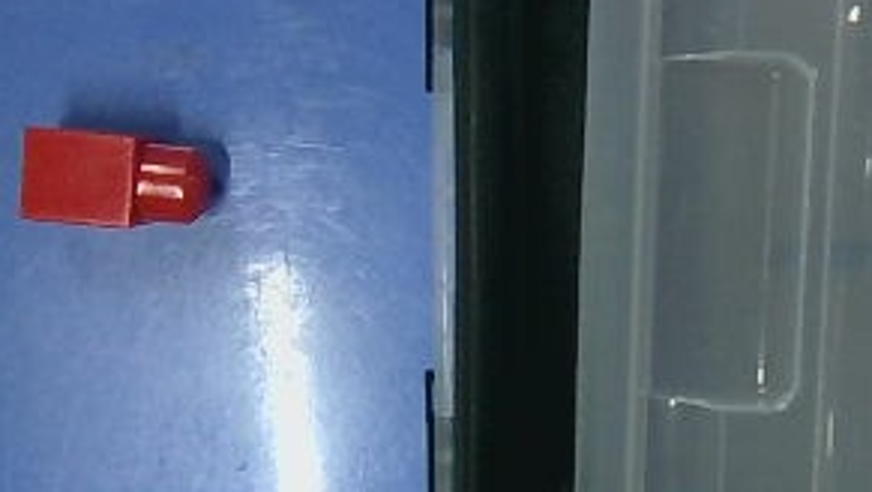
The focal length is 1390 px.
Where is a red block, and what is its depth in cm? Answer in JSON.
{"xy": [97, 181], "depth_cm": 45.9}
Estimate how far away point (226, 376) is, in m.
0.497
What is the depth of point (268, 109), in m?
0.486
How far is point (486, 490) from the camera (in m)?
0.328
